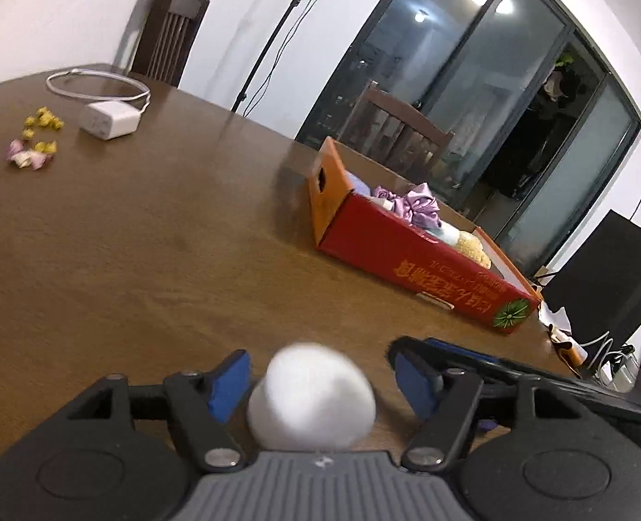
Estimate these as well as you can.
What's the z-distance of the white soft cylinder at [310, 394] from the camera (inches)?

roughly 5.2 inches

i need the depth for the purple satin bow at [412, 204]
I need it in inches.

roughly 19.7 inches

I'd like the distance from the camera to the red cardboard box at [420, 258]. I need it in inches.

roughly 13.9 inches

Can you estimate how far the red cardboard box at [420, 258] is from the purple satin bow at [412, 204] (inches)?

roughly 6.8 inches

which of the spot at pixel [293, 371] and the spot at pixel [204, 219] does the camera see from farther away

the spot at pixel [204, 219]

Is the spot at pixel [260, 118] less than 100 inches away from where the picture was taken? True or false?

true

